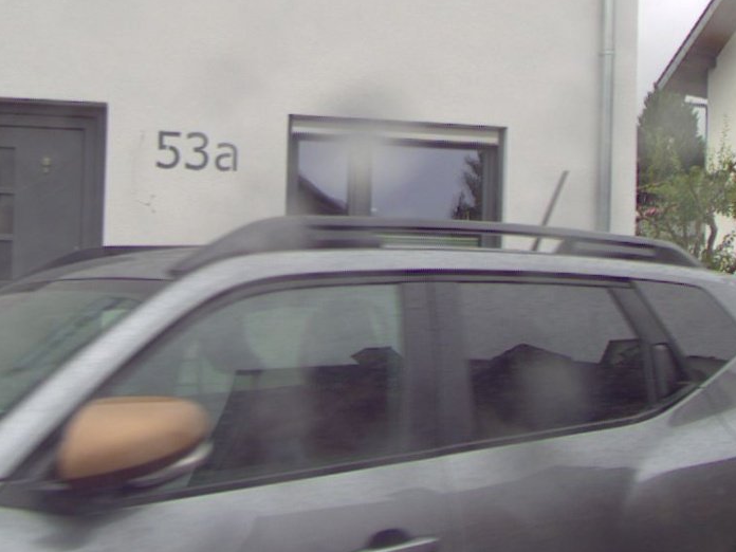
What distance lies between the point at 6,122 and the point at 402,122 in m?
2.77

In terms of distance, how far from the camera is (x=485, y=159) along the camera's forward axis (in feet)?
25.3

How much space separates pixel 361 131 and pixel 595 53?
1808mm

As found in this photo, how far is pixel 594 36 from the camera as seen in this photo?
7.77m

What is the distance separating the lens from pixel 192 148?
7099 mm

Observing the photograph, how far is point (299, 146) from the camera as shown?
7.29m

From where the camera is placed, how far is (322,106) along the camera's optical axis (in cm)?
729

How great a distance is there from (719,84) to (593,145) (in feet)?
74.8

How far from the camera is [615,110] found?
7.84 metres

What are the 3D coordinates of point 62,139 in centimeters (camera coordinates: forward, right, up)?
(701, -212, 91)

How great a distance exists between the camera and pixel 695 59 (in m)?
29.5

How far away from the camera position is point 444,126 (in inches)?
300

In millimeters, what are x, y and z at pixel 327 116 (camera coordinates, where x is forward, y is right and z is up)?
(7380, -306, 1084)

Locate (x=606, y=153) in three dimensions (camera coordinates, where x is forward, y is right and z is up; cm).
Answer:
(783, 171, 86)

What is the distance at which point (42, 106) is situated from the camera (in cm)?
697

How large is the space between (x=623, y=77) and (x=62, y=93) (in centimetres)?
403
